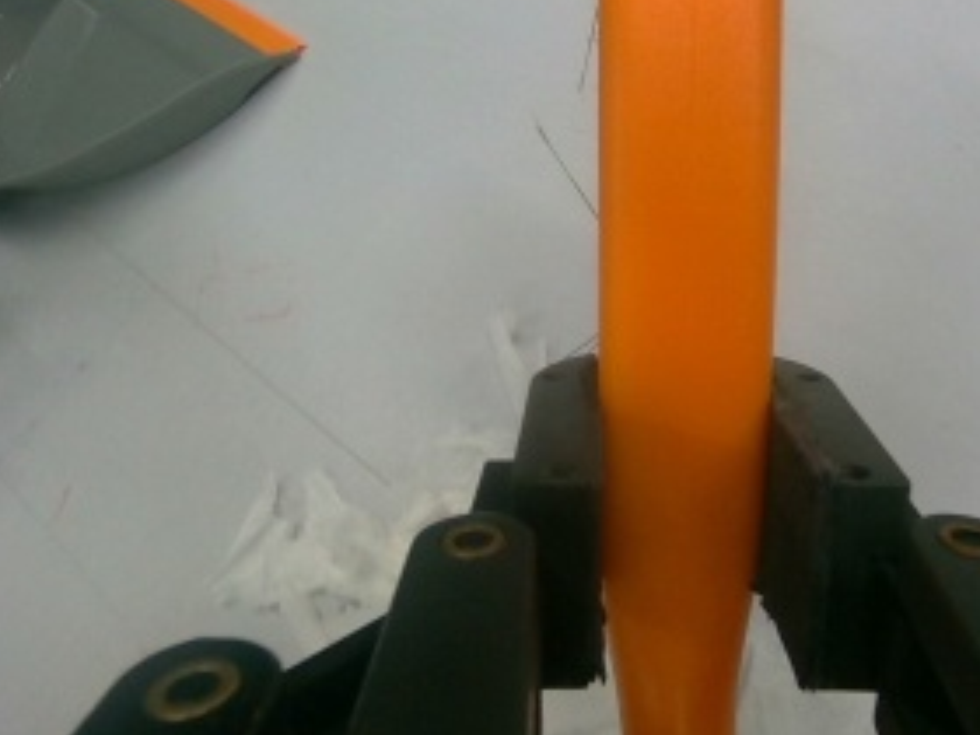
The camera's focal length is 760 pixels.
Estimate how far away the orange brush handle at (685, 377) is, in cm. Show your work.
Physical size ≈ 2.1 cm
Edge pixels: (600, 377), (771, 378)
Apparent size = √((771 − 600)² + (378 − 377)²) = 171 px
Distance from the camera = focal length × physical size / apparent size = 760 × 2.1 / 171 = 9.3 cm
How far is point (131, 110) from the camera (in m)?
0.36
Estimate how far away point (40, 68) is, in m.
0.38
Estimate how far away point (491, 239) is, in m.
0.28
